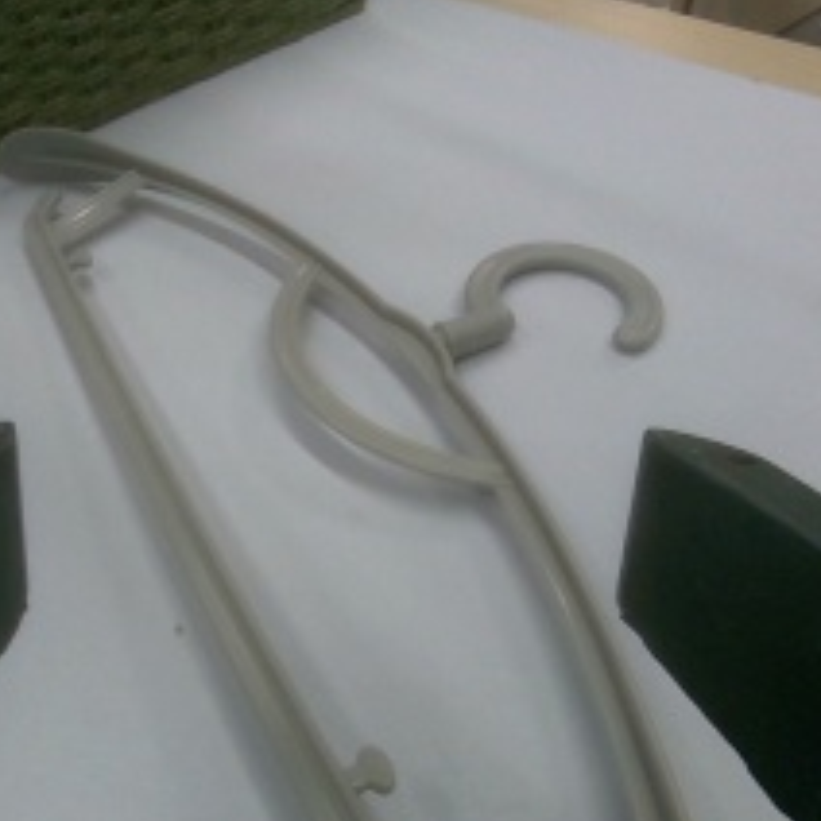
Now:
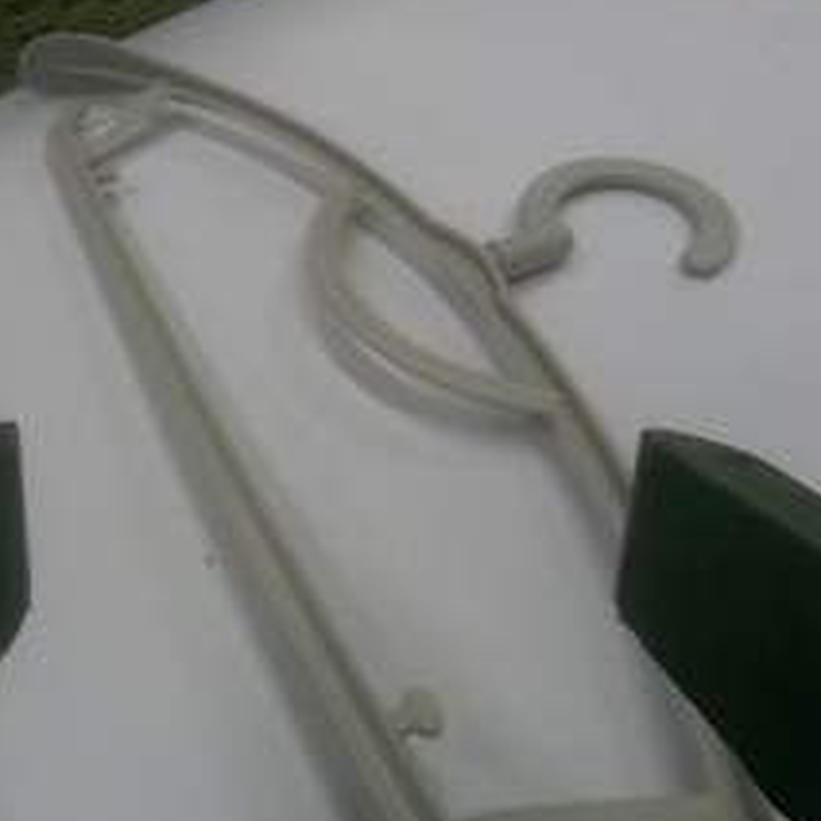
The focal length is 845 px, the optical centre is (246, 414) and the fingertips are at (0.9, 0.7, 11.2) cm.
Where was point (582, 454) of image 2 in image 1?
[524, 523]
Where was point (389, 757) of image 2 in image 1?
[345, 813]
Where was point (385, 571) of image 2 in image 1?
[342, 636]
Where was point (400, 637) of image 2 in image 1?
[356, 698]
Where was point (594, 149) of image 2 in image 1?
[532, 234]
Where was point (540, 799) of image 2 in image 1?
out of view
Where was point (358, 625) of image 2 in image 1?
[316, 688]
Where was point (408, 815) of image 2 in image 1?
out of view
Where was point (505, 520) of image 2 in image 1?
[454, 587]
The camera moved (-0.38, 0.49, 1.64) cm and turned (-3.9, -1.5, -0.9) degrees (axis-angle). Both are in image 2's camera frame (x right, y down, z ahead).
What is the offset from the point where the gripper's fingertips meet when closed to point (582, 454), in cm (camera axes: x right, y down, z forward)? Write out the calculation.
Match in image 1: (524, 523)
Lens distortion: small
Without the rotation = (524, 523) rotated by (3.9, 1.5, 0.9) degrees = (545, 470)
Parallax in x = 545 − 582 = -37 px
Pixels from centre = 545 − 246 = 299 px
Depth = (focal length × move right − pixels from centre × move ahead) / parallax = (845 × (-0.38) − 299 × 1.64) / (-37) = (-321.1 − 490.36) / (-37) = -811.46 / (-37) = 21.9 cm
Right of the camera = (x − centre x) × depth / focal length = (582 − 246) × 21.9 / 845 = 8.7 cm
Down from the camera = (y − centre y) × depth / focal length = (454 − 414) × 21.9 / 845 = 1.0 cm
Offset = (right, down, depth) − fingertips = (8.7, 1.0, 21.9) − (0.9, 0.7, 11.2) = (7.8, 0.3, 10.7) cm
If I closed now, would that point be between the fingertips? no
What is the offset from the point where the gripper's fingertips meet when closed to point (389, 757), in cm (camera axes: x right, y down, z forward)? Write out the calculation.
Match in image 1: (345, 813)
Lens distortion: small
Without the rotation = (345, 813) rotated by (3.9, 1.5, 0.9) degrees = (359, 748)
Parallax in x = 359 − 389 = -30 px
Pixels from centre = 359 − 246 = 113 px
Depth = (focal length × move right − pixels from centre × move ahead) / parallax = (845 × (-0.38) − 113 × 1.64) / (-30) = (-321.1 − 185.32) / (-30) = -506.42 / (-30) = 16.9 cm
Right of the camera = (x − centre x) × depth / focal length = (389 − 246) × 16.9 / 845 = 2.9 cm
Down from the camera = (y − centre y) × depth / focal length = (757 − 414) × 16.9 / 845 = 6.9 cm
Offset = (right, down, depth) − fingertips = (2.9, 6.9, 16.9) − (0.9, 0.7, 11.2) = (2.0, 6.2, 5.7) cm
If I closed now, would that point be between the fingertips? no
